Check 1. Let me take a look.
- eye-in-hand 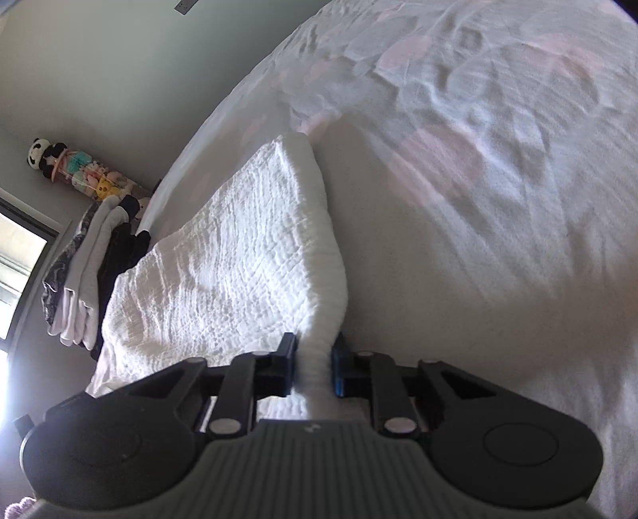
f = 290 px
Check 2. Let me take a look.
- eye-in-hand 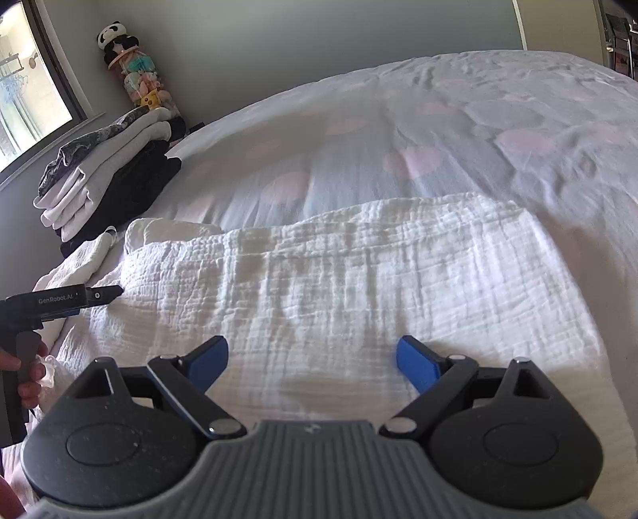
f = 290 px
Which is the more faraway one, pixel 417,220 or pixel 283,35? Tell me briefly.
Pixel 283,35, I'd say.
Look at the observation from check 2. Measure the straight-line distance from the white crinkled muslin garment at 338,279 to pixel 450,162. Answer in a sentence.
That's roughly 193 millimetres.
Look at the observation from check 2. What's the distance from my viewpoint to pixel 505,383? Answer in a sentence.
The camera is 66 millimetres from pixel 505,383.
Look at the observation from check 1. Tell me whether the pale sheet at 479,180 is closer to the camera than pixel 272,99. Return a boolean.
true
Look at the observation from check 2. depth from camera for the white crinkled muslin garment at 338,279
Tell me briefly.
Estimated at 189 millimetres.
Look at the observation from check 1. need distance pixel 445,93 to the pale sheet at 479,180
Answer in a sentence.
It's about 98 millimetres.
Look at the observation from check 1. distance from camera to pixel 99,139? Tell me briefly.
Looks like 1532 millimetres.
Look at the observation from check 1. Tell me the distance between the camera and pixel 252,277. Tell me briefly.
About 204 millimetres from the camera.
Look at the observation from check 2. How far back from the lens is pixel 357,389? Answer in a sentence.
That's 144 millimetres.
